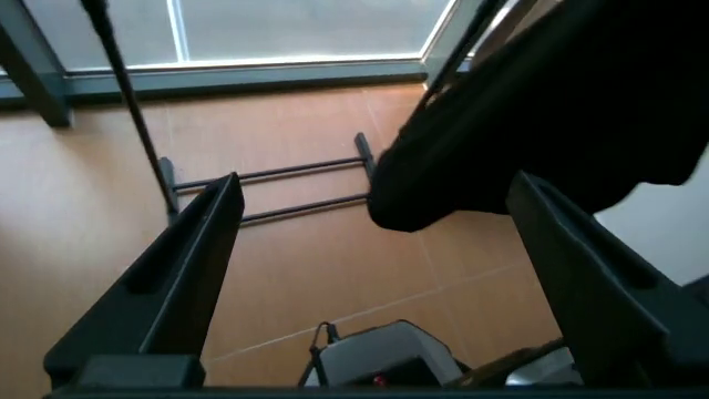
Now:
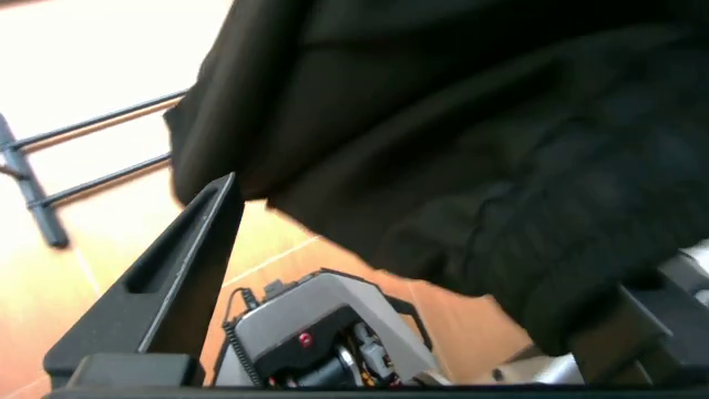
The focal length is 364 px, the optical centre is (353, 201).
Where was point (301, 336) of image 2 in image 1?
[376, 378]
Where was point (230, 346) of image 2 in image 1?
[314, 368]
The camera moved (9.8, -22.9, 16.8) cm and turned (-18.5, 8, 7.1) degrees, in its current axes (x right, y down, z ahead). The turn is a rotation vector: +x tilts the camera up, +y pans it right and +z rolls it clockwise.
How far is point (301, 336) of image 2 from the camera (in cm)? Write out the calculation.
Same point in image 1: (376, 378)
Lens distortion: small
Without the rotation = (376, 378) rotated by (18.5, -8, -7.1) degrees = (338, 248)
Shift in y = 248 - 336 = -88 px
Pixels from centre = 248 - 201 = 47 px
Depth = (focal length * move down - pixels from centre * move ahead) / shift = (364 * (-22.9) - 47 * 16.8) / (-88) = (-8335.6 - 789.6) / (-88) = -9125.2 / (-88) = 103.7 cm
